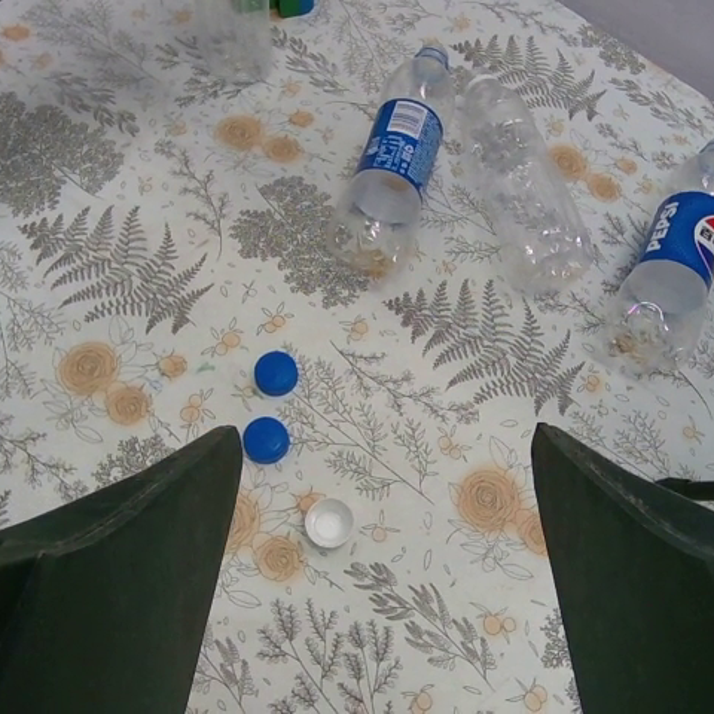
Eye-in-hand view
Query: Reading the image from its right edge, does the bottle at (656, 311) come later than the blue cap at (264, 438)?
Result: no
Query: In the camera image, which side of the blue cap at (264, 438), left or right, is the one nearer the gripper?
Result: right
